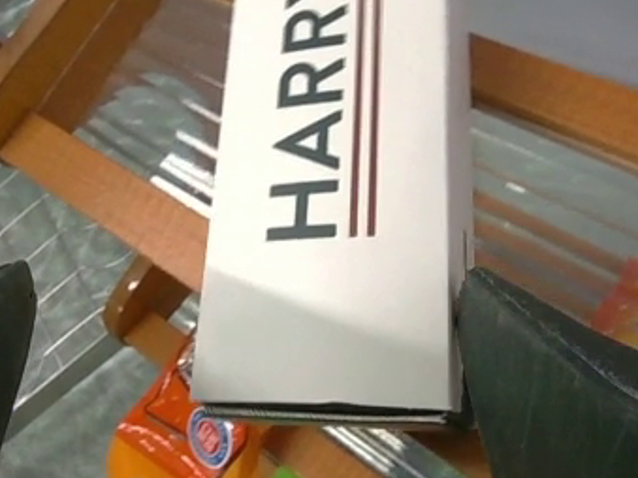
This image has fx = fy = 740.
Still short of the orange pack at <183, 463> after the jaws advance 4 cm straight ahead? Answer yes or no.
No.

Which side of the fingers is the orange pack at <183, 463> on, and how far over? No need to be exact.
3 cm left.

